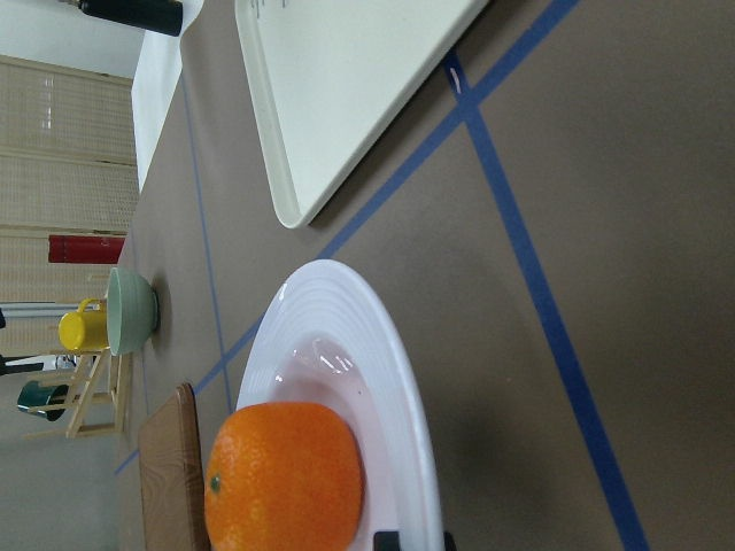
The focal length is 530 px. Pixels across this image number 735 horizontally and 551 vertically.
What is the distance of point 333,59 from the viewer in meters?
0.36

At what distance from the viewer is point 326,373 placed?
0.728 ft

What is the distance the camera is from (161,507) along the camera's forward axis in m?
0.72

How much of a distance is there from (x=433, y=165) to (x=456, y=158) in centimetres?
1.8

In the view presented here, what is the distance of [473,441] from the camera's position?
254 millimetres

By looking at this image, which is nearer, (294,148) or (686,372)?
(686,372)

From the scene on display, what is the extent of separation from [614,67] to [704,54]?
3.1 cm

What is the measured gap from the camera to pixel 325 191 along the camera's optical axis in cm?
34.6

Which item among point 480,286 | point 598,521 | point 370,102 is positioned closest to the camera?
point 598,521

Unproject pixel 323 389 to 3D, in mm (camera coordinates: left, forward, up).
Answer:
(20, 228, -50)

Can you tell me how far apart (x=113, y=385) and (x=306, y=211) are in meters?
0.90

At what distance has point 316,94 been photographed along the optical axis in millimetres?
383

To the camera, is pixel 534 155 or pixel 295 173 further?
pixel 295 173

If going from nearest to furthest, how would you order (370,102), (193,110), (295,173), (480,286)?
1. (480,286)
2. (370,102)
3. (295,173)
4. (193,110)

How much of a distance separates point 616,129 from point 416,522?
153 millimetres

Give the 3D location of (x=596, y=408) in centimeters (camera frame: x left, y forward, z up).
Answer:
(-8.6, 20.0, -5.1)

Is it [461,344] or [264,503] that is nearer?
[264,503]

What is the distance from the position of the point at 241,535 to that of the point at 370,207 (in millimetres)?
201

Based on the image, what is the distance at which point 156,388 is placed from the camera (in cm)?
82.1

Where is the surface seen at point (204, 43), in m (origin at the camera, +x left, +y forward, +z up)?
(0.189, 0.613, 0.267)

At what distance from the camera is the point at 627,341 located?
0.19m

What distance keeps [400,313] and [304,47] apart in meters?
0.23

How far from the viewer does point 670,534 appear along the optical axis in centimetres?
17.7
